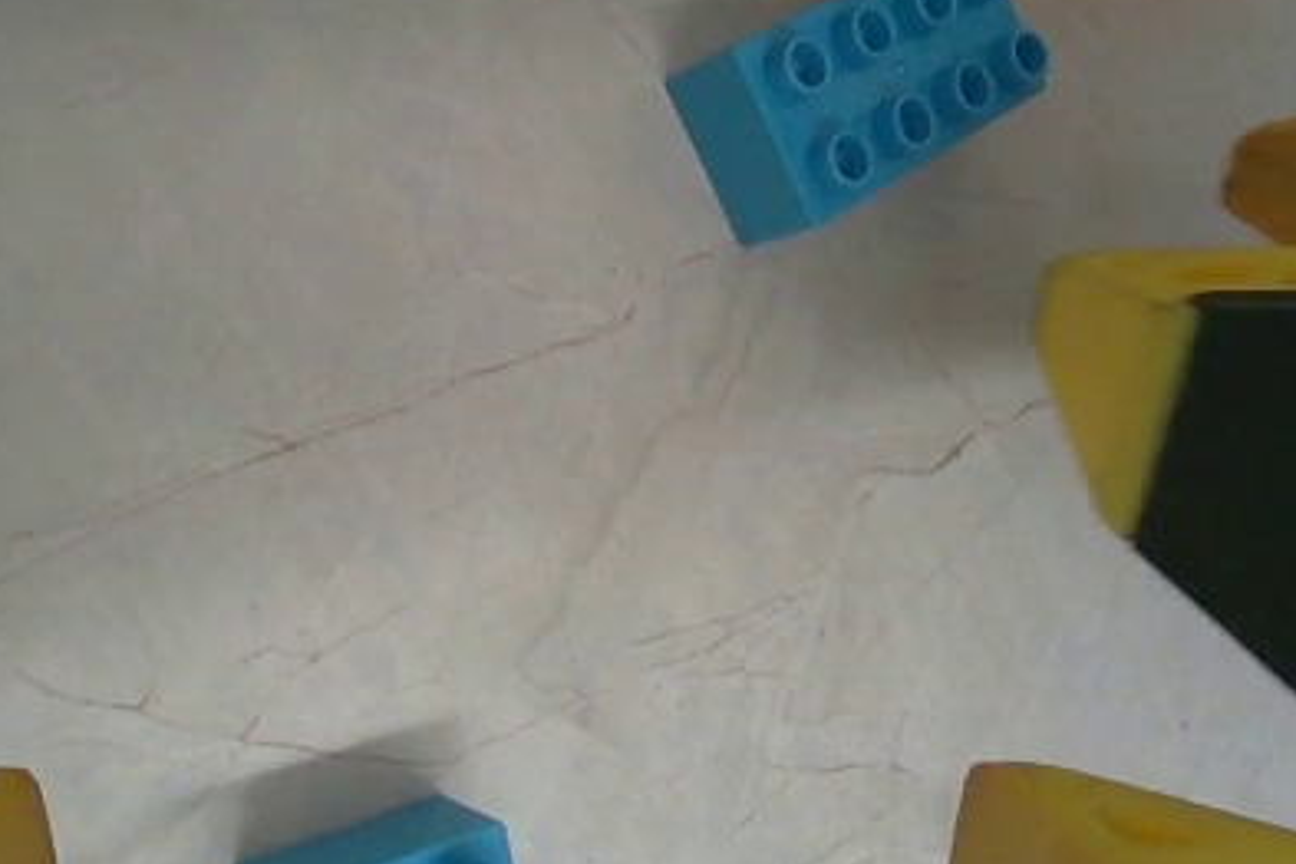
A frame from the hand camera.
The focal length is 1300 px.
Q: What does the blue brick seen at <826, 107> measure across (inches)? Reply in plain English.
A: Side to side, the width of the blue brick seen at <826, 107> is about 1.2 inches.
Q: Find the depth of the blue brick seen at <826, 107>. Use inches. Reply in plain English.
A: Seen from the camera, the blue brick seen at <826, 107> lies at a depth of 8.2 inches.
